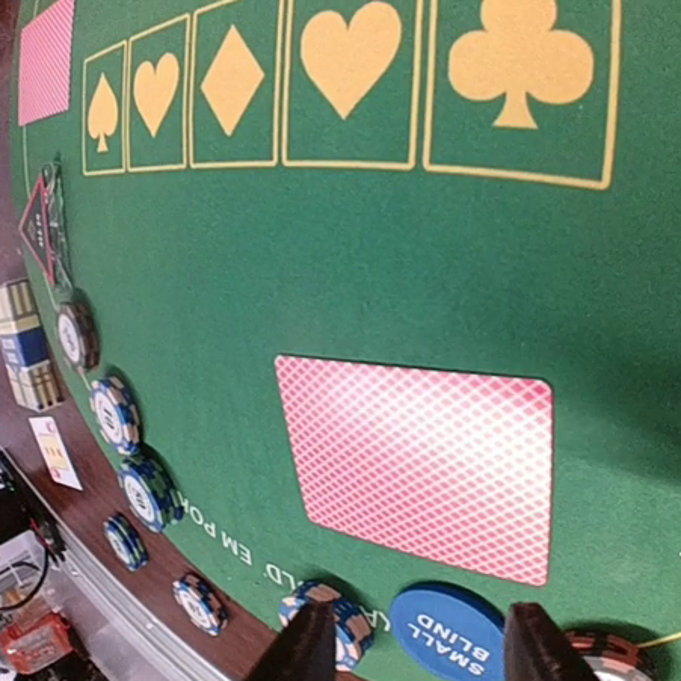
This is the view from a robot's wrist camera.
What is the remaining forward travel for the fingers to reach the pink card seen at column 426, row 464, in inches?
2.1 inches.
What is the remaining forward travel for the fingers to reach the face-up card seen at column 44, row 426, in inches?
9.2 inches.
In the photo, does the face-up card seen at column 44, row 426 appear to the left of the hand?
yes
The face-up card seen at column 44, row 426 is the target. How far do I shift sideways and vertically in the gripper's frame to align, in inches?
Left by 12.2 inches, down by 4.2 inches.
